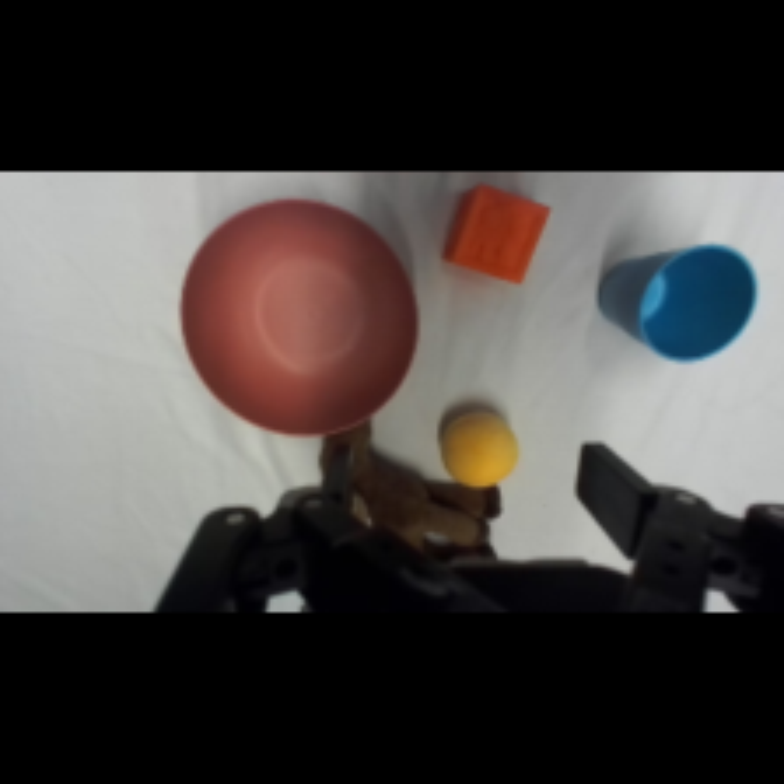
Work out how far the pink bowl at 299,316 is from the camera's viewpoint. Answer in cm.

37.2 centimeters.

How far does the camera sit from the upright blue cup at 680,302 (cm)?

34.5 centimeters.

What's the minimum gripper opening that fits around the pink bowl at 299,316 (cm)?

17.6 centimeters.

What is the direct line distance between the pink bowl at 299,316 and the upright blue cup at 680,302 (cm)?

31.8 centimeters.

